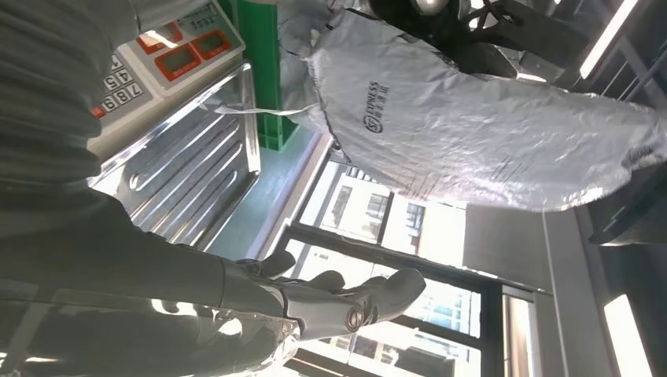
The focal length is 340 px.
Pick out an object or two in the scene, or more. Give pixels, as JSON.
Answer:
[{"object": "keypad", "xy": [118, 86]}, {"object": "package", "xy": [472, 118]}]

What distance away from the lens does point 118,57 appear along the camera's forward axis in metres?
0.342
